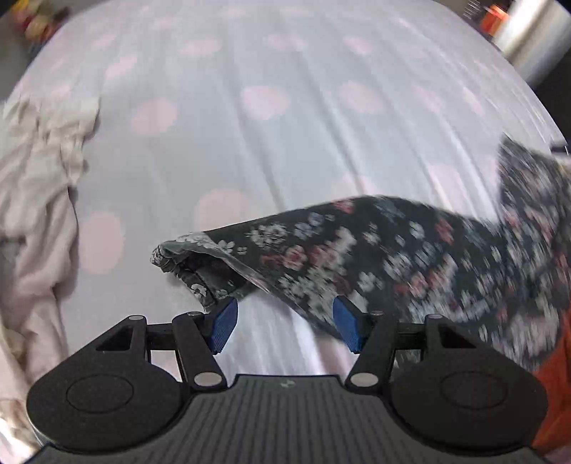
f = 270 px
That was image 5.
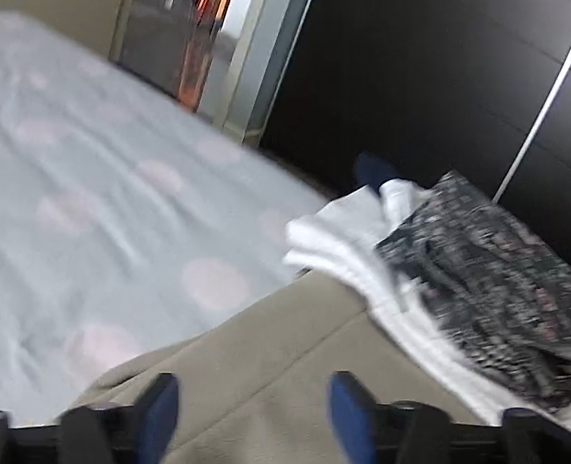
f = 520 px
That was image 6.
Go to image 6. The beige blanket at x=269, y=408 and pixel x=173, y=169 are 42 cm apart.
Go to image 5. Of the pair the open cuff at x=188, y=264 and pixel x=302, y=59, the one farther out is pixel x=302, y=59.
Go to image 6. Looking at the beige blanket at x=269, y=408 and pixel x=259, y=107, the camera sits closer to the beige blanket at x=269, y=408.
